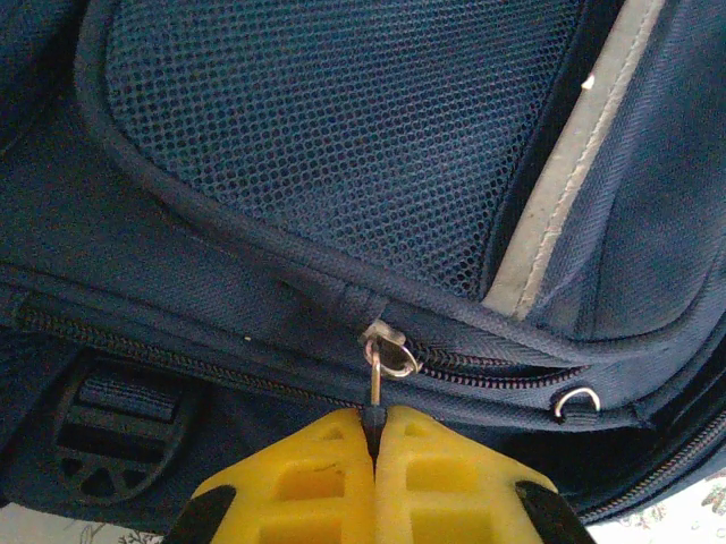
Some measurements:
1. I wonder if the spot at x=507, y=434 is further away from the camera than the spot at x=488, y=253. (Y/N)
Y
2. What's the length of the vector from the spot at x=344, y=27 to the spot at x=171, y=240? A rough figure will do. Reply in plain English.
2 inches
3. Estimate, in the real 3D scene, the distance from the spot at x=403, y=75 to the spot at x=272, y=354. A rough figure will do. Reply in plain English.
I get 3 inches.
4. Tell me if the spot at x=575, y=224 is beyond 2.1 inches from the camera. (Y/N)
Y
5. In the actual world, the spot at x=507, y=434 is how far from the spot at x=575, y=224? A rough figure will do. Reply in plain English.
Estimated: 3 inches.
